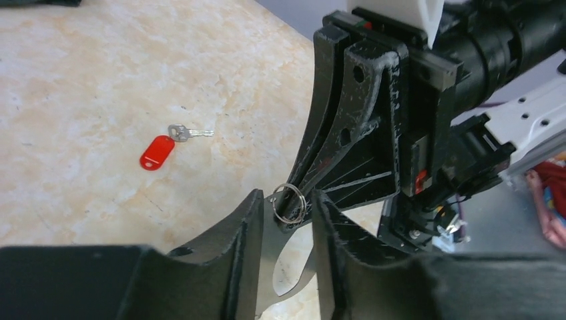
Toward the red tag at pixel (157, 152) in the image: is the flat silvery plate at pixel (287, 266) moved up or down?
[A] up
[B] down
[A] up
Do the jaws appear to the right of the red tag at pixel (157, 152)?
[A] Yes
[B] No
[A] Yes
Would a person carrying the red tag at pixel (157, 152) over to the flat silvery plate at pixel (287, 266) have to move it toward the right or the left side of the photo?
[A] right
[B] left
[A] right
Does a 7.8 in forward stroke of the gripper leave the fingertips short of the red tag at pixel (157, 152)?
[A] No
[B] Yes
[A] No
